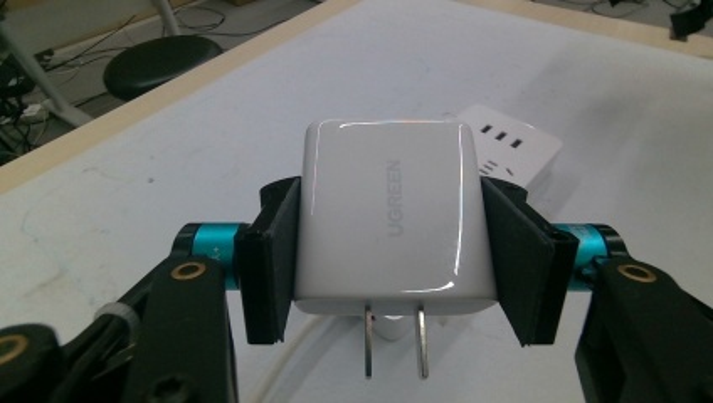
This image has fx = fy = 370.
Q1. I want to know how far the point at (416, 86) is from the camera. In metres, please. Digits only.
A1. 0.426

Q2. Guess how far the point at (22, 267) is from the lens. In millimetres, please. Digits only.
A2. 268

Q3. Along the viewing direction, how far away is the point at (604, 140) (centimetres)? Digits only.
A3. 35.8

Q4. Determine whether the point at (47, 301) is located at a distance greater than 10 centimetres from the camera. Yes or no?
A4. yes

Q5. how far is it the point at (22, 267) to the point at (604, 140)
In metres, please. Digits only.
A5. 0.514

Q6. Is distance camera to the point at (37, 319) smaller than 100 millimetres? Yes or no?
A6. no

